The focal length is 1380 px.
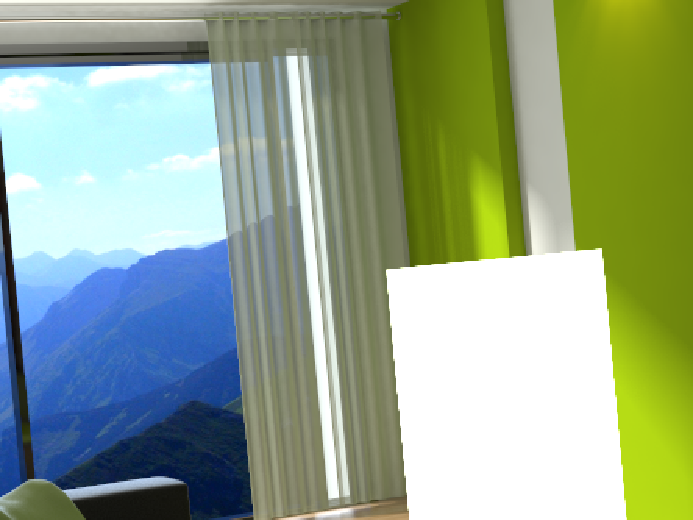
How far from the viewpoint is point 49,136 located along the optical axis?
12785mm

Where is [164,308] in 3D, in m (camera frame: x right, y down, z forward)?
(-1.71, 0.45, 12.93)

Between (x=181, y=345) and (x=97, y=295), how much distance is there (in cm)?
92

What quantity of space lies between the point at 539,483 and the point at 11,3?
5211 millimetres

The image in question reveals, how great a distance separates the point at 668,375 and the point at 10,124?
8.28 metres

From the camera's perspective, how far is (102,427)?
42.1ft

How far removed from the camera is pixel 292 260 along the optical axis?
710 centimetres

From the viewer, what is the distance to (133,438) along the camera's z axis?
12.9 m

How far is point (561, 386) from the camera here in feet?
5.75

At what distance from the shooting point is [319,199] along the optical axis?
722 centimetres

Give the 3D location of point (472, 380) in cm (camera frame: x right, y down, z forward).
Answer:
(16, 15, 175)

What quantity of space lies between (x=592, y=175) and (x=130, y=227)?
7.32m

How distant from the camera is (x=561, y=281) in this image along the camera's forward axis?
5.78 feet

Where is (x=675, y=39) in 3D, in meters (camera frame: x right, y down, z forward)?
(1.32, -0.89, 5.78)

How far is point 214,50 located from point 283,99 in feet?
1.42

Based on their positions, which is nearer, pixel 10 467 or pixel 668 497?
pixel 668 497

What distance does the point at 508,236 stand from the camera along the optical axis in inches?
270

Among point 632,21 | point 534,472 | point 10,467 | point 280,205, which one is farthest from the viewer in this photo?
point 10,467

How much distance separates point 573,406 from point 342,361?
5.48 metres

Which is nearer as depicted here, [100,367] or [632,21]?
[632,21]

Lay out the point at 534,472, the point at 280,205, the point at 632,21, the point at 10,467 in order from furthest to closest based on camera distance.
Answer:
1. the point at 10,467
2. the point at 280,205
3. the point at 632,21
4. the point at 534,472

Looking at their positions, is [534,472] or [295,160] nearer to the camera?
[534,472]

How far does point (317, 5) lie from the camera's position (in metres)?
7.29
